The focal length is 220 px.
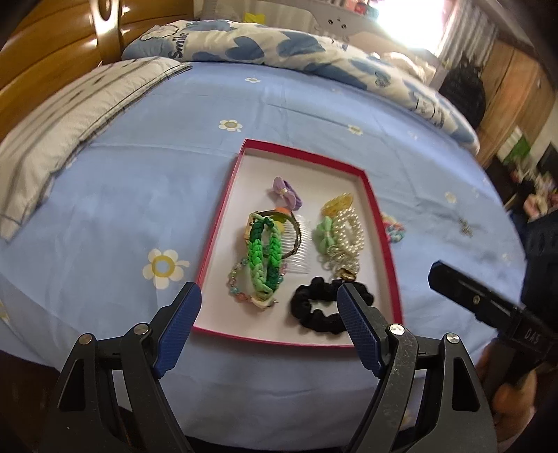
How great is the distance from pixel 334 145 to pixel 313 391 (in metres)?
0.432

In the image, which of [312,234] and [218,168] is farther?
[218,168]

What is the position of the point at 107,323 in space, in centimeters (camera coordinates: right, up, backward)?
(-15.8, -9.2, -15.2)

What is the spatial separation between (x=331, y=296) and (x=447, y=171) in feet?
2.288

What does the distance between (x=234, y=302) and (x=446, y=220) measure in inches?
18.92

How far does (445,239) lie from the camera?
13.10 inches

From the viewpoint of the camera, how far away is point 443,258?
0.299 meters

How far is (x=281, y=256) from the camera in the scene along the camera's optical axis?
0.209m

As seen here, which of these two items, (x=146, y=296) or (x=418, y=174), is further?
(x=418, y=174)

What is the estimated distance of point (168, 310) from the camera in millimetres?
84

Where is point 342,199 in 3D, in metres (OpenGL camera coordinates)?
(0.097, 0.039, -0.271)

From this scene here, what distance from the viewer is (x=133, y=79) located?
38.4 cm

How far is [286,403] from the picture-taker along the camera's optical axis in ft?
0.484

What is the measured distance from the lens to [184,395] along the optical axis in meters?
0.136

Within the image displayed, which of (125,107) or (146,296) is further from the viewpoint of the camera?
(125,107)

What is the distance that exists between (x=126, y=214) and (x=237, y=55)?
0.765 meters

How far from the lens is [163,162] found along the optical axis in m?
0.294

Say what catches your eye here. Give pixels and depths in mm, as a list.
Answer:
- heart-patterned quilt [279,49]: 630 mm
- blue flowered sheet [146,195]: 253 mm
